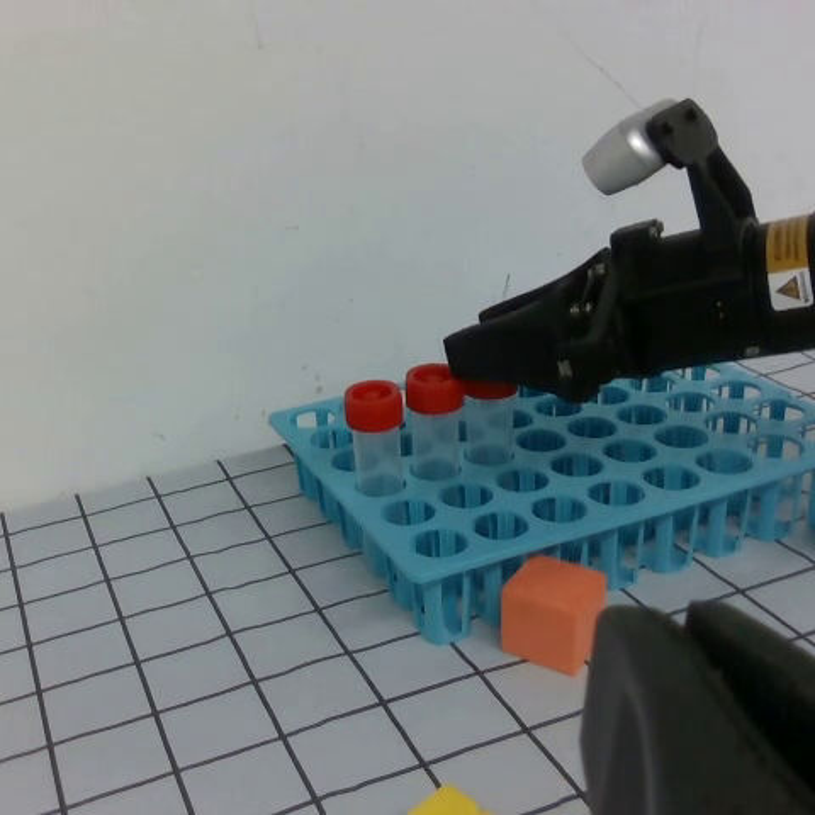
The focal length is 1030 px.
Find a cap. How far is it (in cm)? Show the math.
Pixel: (370, 403)
Edge pixels: (345, 406), (401, 406)
Span in pixels = 401 − 345 = 56 px
Real span ≈ 2.8 cm
Depth = focal length × real span / span in pixels = 1030 × 2.8 / 56 = 51.5 cm
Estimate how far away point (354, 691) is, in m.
0.47
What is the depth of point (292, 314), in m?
0.69
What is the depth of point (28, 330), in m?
0.63
